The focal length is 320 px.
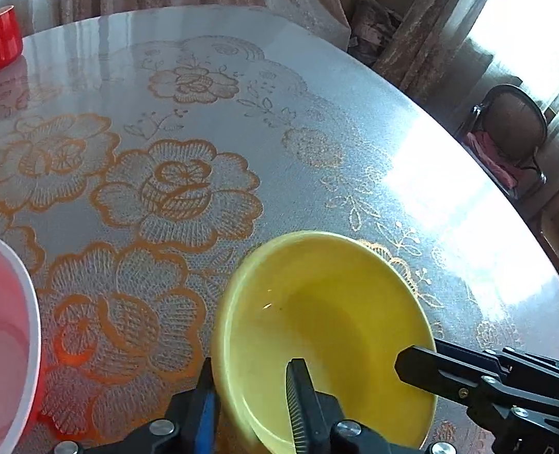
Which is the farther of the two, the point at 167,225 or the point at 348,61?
the point at 348,61

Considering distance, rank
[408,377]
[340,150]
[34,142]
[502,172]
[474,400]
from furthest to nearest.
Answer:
1. [502,172]
2. [340,150]
3. [34,142]
4. [408,377]
5. [474,400]

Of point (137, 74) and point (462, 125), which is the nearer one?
point (137, 74)

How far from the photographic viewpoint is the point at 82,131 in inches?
8.65

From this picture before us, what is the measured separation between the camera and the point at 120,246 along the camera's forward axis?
170 millimetres

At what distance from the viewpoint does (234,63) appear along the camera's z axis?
0.349m

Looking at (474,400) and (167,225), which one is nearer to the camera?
(474,400)

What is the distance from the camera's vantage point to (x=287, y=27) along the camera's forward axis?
50.9cm

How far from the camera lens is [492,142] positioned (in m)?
1.587

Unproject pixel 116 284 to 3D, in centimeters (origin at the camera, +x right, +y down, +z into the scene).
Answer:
(-8.9, 2.9, 15.5)

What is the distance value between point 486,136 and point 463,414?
196.5cm

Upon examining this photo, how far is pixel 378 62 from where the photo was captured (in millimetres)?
2025

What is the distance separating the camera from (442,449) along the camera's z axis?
57mm

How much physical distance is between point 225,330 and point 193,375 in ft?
0.195

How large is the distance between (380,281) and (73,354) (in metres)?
0.166

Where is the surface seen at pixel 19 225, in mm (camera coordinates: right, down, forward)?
(-169, -9, 157)

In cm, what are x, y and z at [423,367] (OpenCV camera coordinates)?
(7.0, 6.3, 12.8)

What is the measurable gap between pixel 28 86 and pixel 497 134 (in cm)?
214.0

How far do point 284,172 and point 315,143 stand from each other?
0.057 meters

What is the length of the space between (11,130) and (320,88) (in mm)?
337

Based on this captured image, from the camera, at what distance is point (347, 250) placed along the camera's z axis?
0.515 feet

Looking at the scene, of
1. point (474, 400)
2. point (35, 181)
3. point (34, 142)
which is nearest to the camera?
point (474, 400)

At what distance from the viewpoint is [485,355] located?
0.437ft
